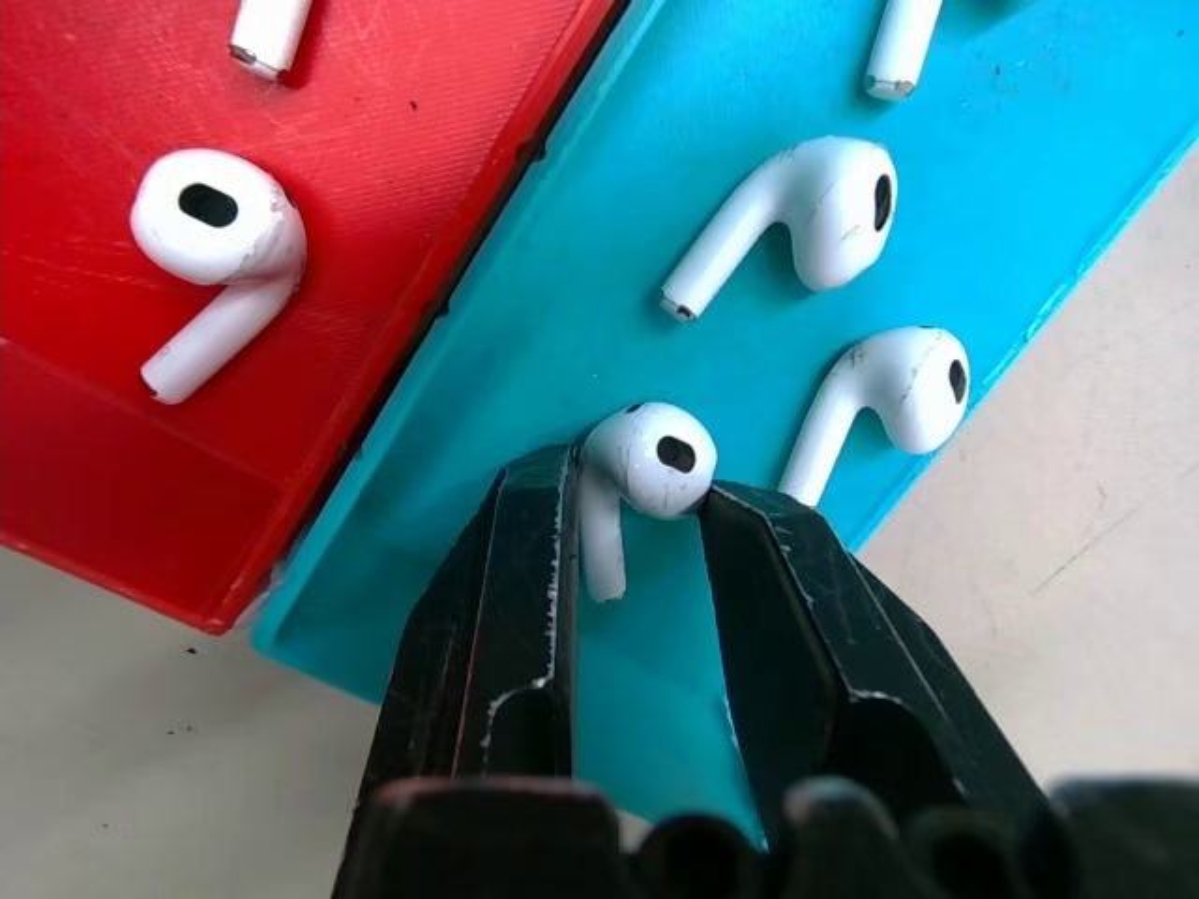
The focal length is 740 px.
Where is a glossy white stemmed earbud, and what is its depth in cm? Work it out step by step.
Position in the image: (214, 220)
Opposite edges: (213, 151), (227, 360)
Span in pixels = sqrt((227 - 213)^2 + (360 - 151)^2) = 209 px
Physical span: about 2.3 cm
Distance from the camera = focal length * physical span / span in pixels = 740 * 2.3 / 209 = 8.1 cm
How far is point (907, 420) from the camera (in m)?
0.098
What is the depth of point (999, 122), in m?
0.097
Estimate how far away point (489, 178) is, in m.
0.070
